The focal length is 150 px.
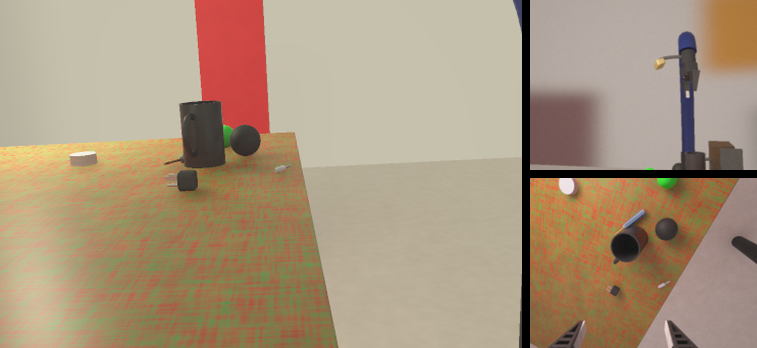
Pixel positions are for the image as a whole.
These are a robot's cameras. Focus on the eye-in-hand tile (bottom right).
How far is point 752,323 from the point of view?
1.458m

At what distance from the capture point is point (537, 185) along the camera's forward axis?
1.471 feet

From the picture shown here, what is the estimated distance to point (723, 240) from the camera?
1258 millimetres

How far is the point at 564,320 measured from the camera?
2.078ft

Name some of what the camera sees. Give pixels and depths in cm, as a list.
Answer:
- mug (628,244): 45.3 cm
- charger (614,290): 49.5 cm
- cap (568,185): 41.1 cm
- screwdriver (632,220): 41.5 cm
- ball (666,229): 36.5 cm
- plug (663,284): 47.1 cm

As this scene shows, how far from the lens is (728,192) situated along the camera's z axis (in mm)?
365

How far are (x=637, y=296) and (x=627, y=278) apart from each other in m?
0.071

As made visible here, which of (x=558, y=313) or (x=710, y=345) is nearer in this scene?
(x=558, y=313)

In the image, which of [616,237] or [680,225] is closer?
[616,237]

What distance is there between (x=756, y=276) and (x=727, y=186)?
122.3cm

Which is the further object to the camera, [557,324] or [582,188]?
[557,324]

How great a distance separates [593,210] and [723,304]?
1433 millimetres

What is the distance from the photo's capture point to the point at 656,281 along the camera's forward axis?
0.482 m

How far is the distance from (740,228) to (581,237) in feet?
3.903

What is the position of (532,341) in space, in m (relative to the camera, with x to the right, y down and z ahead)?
(-0.553, 0.394, 0.738)

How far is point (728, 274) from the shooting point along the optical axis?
4.415 ft

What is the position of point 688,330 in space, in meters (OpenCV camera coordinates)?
(0.464, 0.703, 1.630)

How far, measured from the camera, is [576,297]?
0.573 metres
